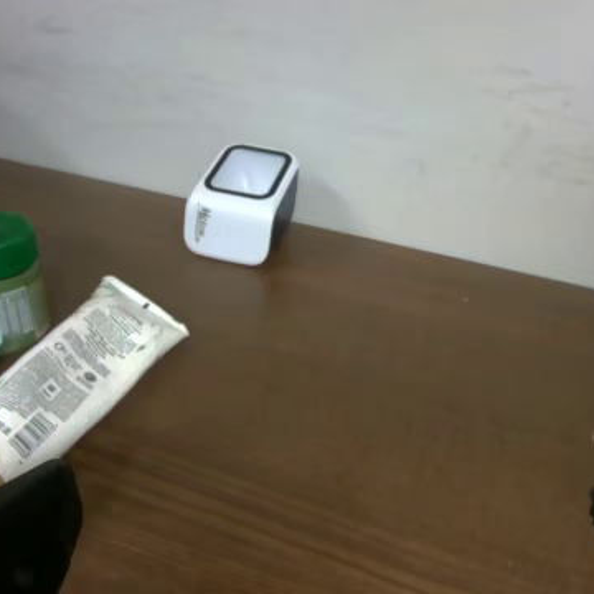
Along the gripper's pointing direction, the scanner lies ahead of the fingertips by 43.3 cm.
The left/right displacement of the scanner relative to the tool tip is 10.1 cm to the left.
